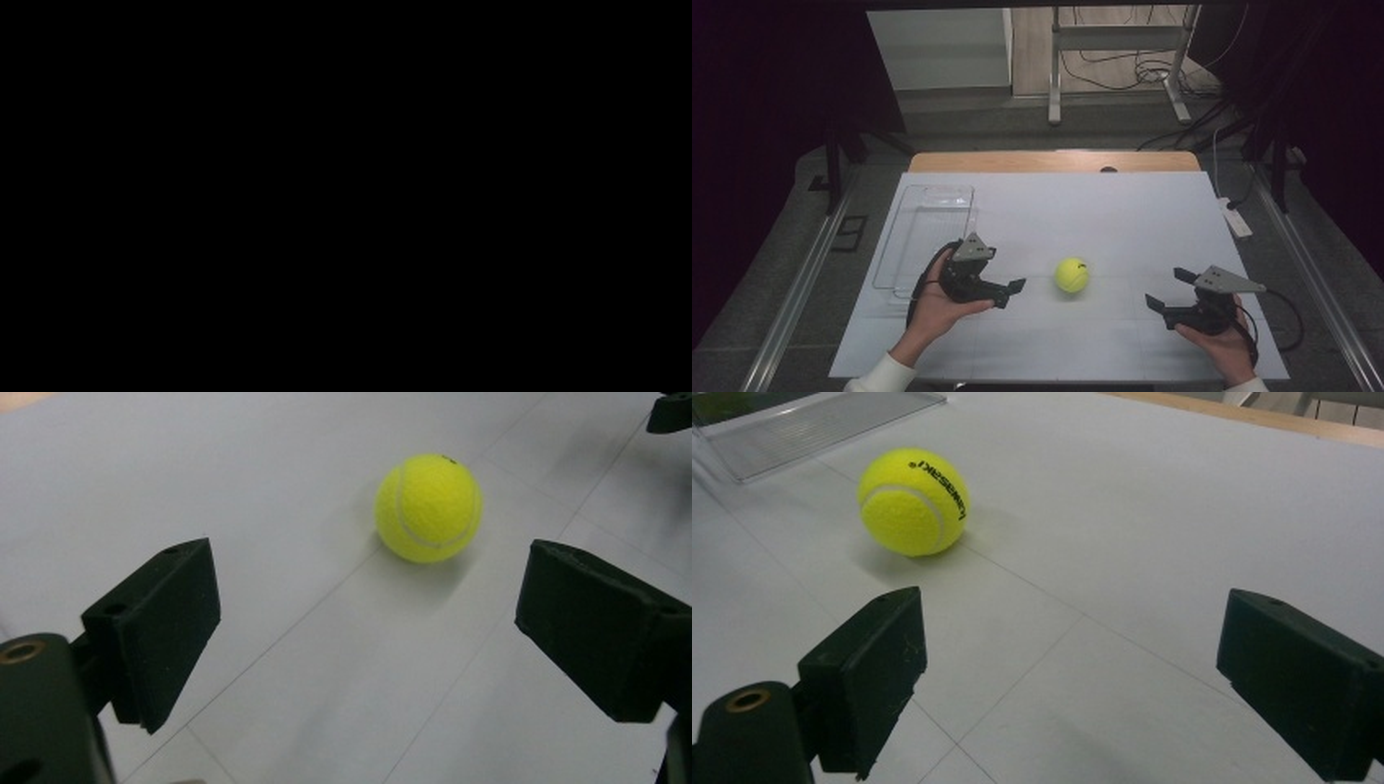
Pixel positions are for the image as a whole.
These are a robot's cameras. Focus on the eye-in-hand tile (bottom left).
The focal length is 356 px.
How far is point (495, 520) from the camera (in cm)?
27.6
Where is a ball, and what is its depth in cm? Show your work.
Location: (428, 508)
Endpoints: (428, 454), (428, 562)
Size in the image = 562 - 454 = 108 px
Actual size ≈ 6.3 cm
Distance from the camera = focal length * actual size / size in the image = 356 * 6.3 / 108 = 20.8 cm
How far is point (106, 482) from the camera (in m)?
0.253
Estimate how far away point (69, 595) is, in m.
0.207
